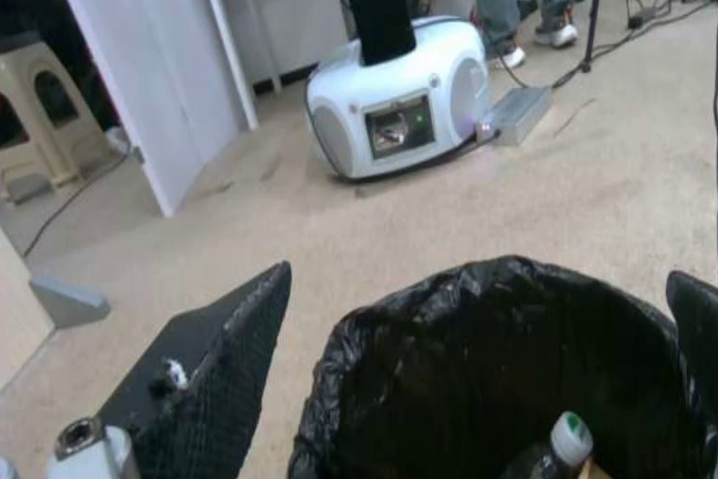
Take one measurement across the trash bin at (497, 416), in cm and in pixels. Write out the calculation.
Actual size ≈ 26.7 cm
Opposite edges: (302, 417), (698, 416)
Size in the image = √((698 − 302)² + (417 − 416)²) = 396 px
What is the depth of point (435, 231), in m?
1.00
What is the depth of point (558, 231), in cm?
89.3
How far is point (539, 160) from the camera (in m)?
1.12
